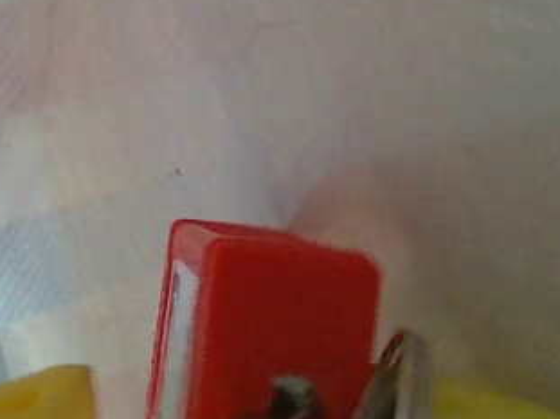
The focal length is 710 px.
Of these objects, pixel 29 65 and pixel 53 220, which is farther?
pixel 53 220

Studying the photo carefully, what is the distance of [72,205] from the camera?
23.9 cm

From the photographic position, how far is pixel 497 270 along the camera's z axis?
0.085 m

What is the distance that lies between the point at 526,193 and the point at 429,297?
24 millimetres

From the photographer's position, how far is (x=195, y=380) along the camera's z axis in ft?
0.272

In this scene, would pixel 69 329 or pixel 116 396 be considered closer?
pixel 116 396

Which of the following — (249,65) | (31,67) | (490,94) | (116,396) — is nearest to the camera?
(490,94)

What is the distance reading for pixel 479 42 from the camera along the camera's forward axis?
7.7 centimetres

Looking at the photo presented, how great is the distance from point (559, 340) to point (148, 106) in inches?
4.14

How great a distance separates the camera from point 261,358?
0.083 m

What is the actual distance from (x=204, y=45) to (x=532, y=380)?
7.8 cm

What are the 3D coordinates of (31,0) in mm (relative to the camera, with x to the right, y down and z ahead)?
(-79, -67, 215)

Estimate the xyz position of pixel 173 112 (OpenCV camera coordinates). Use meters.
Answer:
(-0.023, -0.021, 0.148)

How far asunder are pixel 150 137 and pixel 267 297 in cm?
8.9

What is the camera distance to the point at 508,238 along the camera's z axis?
8.2cm

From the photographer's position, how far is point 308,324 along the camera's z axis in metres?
0.084

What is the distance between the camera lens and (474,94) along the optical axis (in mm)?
80

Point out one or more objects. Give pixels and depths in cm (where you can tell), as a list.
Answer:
- red padlock [258, 331]: 8.3 cm
- key [393, 412]
- keyhole [285, 401]: 8.5 cm
